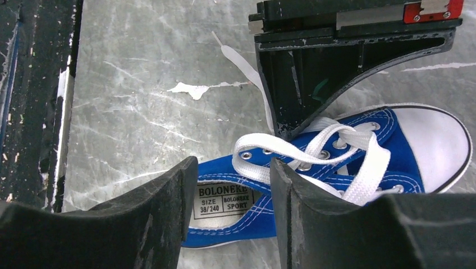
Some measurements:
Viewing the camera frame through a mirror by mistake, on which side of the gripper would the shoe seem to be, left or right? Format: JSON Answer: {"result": "left"}
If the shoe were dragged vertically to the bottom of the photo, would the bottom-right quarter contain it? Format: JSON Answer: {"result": "yes"}
